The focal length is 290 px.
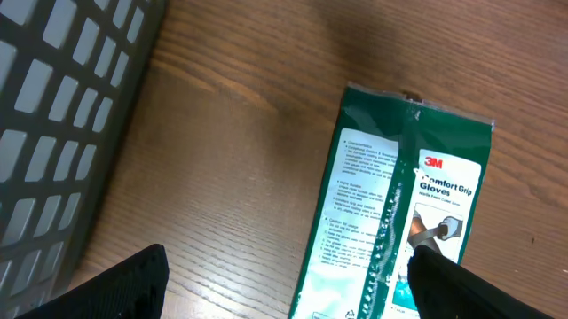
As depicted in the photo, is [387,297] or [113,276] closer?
[113,276]

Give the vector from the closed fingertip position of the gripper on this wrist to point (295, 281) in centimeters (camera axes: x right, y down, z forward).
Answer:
(1.0, 7.2, 15.4)

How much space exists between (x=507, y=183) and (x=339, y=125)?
0.163 metres

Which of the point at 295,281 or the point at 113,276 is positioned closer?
the point at 113,276

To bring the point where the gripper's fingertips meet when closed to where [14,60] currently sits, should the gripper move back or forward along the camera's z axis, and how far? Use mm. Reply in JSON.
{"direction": "forward", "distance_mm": 32}

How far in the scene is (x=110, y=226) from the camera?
0.824 ft

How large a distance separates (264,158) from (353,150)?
0.078m

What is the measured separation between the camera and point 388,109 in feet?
0.844

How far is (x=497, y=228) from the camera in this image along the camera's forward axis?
0.841 feet

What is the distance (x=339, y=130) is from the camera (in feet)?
0.836

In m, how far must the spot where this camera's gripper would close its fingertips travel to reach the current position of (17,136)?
0.145

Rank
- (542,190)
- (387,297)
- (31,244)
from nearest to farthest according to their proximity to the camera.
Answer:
(31,244)
(387,297)
(542,190)

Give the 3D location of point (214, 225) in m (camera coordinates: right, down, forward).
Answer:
(-0.063, 0.058, 0.253)

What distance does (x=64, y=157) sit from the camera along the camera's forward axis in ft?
0.587

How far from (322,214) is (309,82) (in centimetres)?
12.0

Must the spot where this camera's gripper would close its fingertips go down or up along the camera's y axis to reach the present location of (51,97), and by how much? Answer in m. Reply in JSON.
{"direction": "up", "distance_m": 0.067}

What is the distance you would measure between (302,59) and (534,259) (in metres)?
0.276

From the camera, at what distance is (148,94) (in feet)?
0.860

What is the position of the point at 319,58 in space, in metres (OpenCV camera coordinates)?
(0.031, -0.094, 0.269)

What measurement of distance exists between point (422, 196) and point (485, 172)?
0.073 m

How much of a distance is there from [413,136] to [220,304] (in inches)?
8.70

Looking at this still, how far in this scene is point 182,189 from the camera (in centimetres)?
25.5

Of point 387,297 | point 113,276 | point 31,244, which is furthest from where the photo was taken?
point 387,297

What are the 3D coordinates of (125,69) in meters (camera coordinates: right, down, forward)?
(-0.122, -0.069, 0.218)

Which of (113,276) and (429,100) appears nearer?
(113,276)

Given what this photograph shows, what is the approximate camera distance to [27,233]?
0.167 meters

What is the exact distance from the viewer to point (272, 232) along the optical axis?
253 mm
